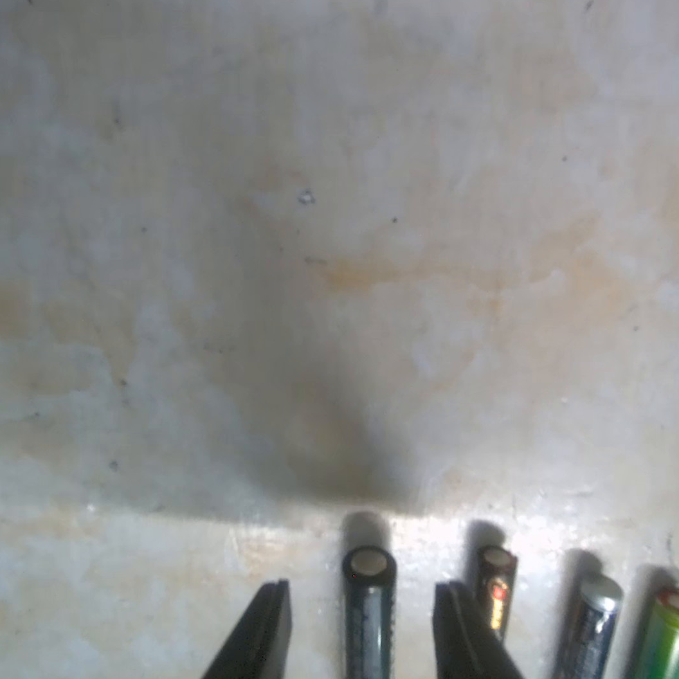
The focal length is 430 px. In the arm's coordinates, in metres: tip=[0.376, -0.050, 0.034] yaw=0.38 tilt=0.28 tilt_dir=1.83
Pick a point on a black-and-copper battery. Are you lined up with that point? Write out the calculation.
Black-and-copper battery: pixel (368, 639)
Going straight down, the gripper lands at: (371, 579)
Gap right in the image: about -0.001 m
Gap up in the image: about -0.015 m
Image right, in the arm's axes = (cos(yaw), sin(yaw)) = (cos(0.38), sin(0.38)) = (0.929, 0.371)
Image up, in the arm's axes = (-sin(yaw), cos(yaw)) = (-0.371, 0.929)
Move = gap right * image right + gap up * image up = -0.001 * (0.929, 0.371) + (-0.015) * (-0.371, 0.929) = (0.005, -0.014) m
Goal = tip + move = (0.376, -0.050) + (0.005, -0.014) = (0.381, -0.064) m
Length of the move = sqrt(0.005^2 + (-0.014)^2) = 0.015 m
Lined up (within 0.02 m)? 0.015 < 0.02, so yes
